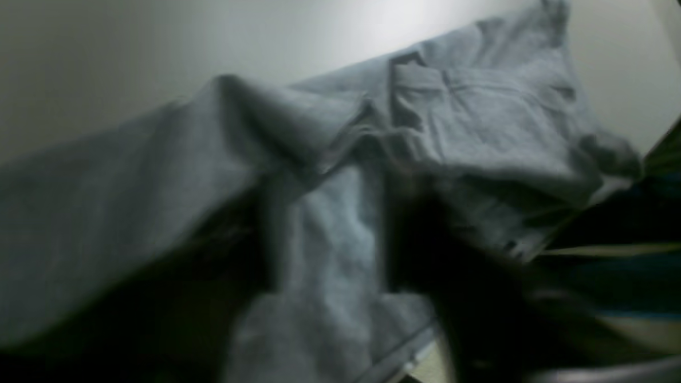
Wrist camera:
how far away is the point at (232,38) from the camera in this shot
A: 13.0 centimetres
B: 20.7 centimetres
Answer: B
Distance of the point at (330,316) from the lens?
A: 18.0 centimetres
B: 59.2 centimetres
C: 32.6 centimetres
Answer: A
What's the range from the camera to the point at (382,87)?
A: 23.0 centimetres
B: 44.2 centimetres
Answer: A
Is the point at (73,78) further back in the scene than the point at (318,70)?
A: Yes
B: No
Answer: B
Please determine how far apart the point at (664,7) and the point at (73,78) are.
A: 69.0 centimetres
B: 33.3 centimetres
C: 99.2 centimetres
D: 47.9 centimetres
Answer: A
Check which of the point at (664,7) and the point at (173,171) is farther from the camera.
A: the point at (173,171)
B: the point at (664,7)
Answer: B
